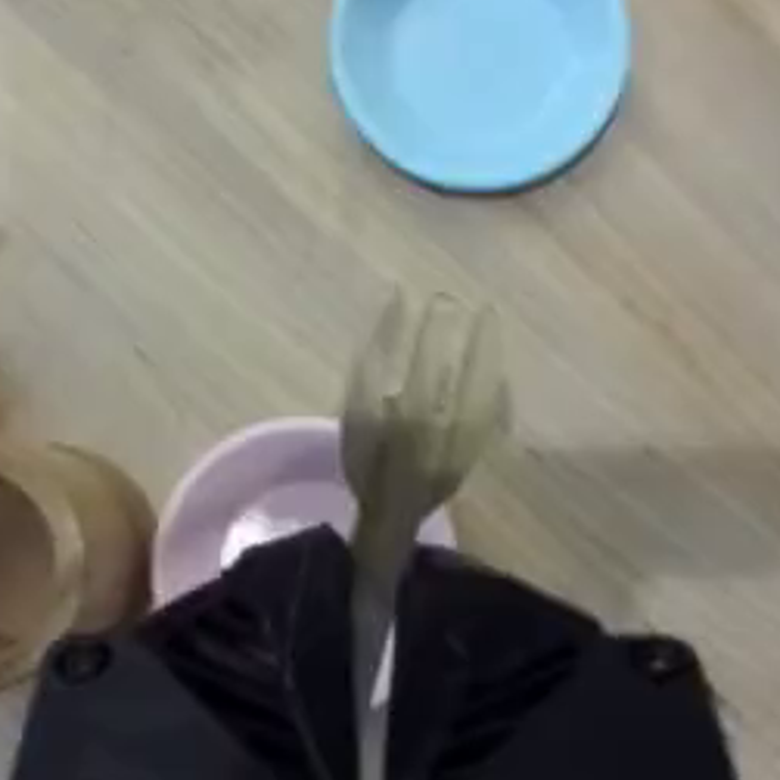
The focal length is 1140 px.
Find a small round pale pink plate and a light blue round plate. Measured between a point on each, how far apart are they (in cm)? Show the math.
Small round pale pink plate: at (265, 489), depth ≈ 30.1 cm
Light blue round plate: at (480, 26), depth ≈ 30.8 cm
Difference in the image plane ≈ 13.8 cm
Depth difference = 30.8 - 30.1 = 0.7 cm
Total distance = √(difference in the image plane² + depth difference²) = √(13.8² + 0.7²) = 13.8 cm
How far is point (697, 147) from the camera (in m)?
0.309
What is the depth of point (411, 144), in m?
0.302
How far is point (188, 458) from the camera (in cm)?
30.8
